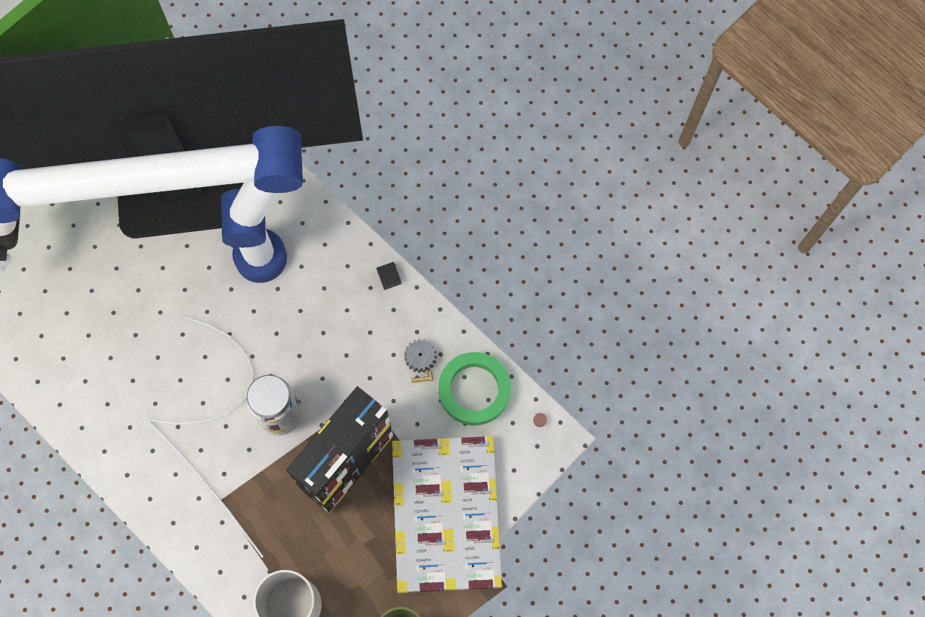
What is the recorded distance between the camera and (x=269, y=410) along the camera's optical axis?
188.0 cm

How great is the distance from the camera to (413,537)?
6.355ft

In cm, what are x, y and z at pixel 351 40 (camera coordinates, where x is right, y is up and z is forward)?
(-27.3, 66.1, 315.7)

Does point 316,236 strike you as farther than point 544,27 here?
No

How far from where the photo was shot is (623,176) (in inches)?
120.52

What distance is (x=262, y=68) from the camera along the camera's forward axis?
1768mm

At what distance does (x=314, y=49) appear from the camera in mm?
1734

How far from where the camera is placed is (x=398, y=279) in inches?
81.19

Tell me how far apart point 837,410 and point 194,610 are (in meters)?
1.49

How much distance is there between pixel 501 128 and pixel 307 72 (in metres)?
1.34

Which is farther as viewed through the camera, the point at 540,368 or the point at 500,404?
the point at 540,368

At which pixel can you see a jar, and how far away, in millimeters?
[274, 404], 1882 millimeters

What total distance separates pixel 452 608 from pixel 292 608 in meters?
0.24

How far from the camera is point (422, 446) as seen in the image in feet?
6.48

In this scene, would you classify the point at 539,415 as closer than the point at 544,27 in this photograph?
Yes

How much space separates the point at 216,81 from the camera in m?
1.78

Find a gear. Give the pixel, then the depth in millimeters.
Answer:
(420, 355), 2042 millimeters

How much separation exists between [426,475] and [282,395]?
0.26 m

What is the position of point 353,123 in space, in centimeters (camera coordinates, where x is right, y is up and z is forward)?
(-16.8, 28.5, 197.2)
